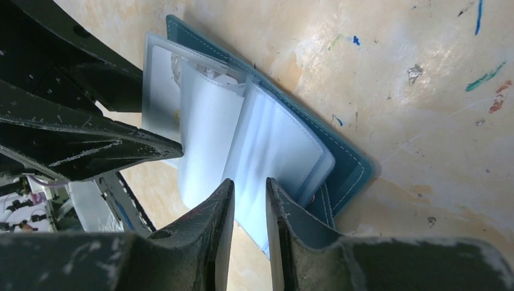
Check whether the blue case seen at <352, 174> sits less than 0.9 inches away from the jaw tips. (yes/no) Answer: No.
